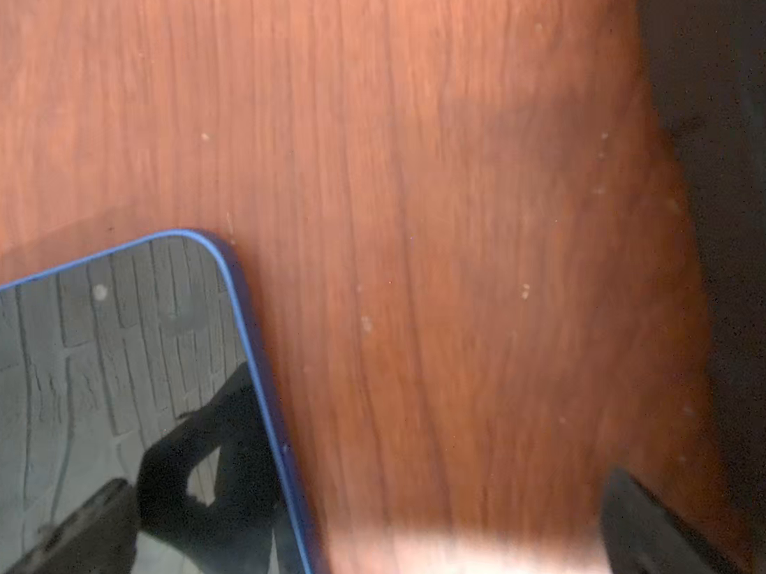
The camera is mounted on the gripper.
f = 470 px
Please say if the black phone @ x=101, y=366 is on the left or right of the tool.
left
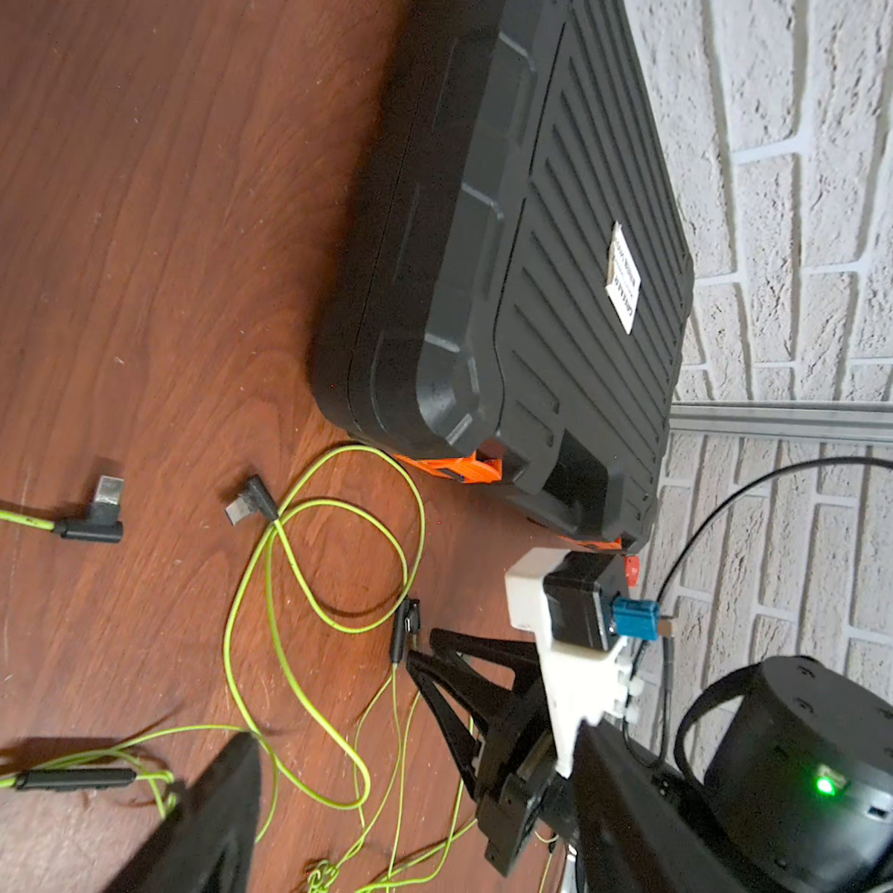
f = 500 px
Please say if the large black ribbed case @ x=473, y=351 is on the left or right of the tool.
right
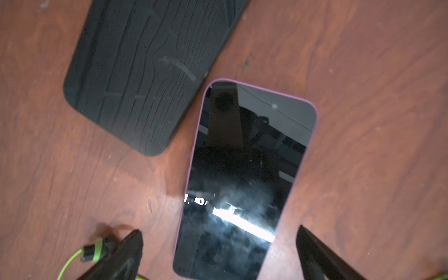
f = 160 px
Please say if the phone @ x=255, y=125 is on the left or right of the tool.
right
